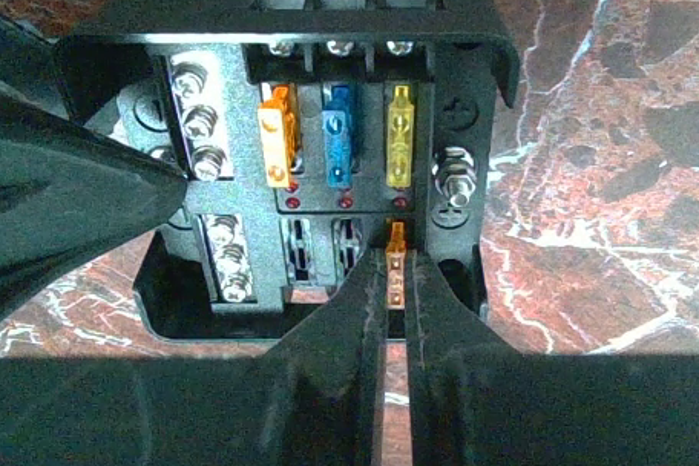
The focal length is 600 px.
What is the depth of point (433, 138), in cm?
12.9
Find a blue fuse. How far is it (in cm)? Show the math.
Position in the image: (339, 112)
Edge pixels: (338, 86), (338, 187)
Span in the image = 187 - 86 = 101 px
Real span: about 2.2 cm
Depth = focal length * real span / span in the image = 600 * 2.2 / 101 = 13.1 cm
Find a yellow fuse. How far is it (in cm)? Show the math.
Position in the image: (400, 109)
Edge pixels: (400, 86), (400, 187)
Span in the image = 187 - 86 = 101 px
Real span: about 2.2 cm
Depth = focal length * real span / span in the image = 600 * 2.2 / 101 = 13.1 cm
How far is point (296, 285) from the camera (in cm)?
15.6
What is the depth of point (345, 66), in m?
0.123
